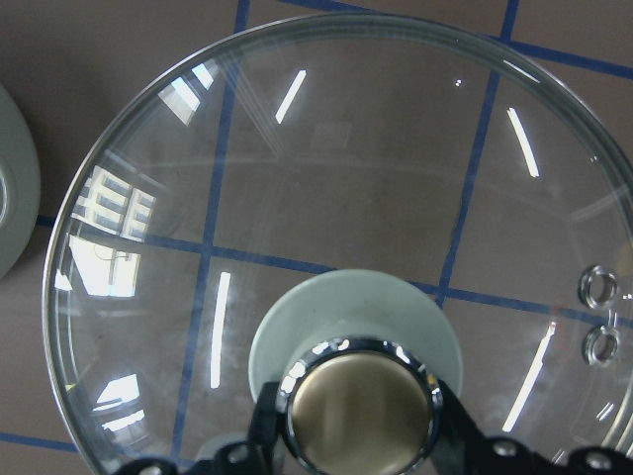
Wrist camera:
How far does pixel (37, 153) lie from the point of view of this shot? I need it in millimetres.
About 415 mm.
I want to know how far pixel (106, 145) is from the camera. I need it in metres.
Pixel (106, 145) sits about 0.185 m away.
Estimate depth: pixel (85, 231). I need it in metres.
Around 0.195 m.
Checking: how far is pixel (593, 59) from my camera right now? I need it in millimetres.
The camera is 417 mm from pixel (593, 59).
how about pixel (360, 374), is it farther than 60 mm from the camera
Yes.
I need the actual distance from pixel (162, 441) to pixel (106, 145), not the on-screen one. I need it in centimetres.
Around 13.8 cm, point to point.
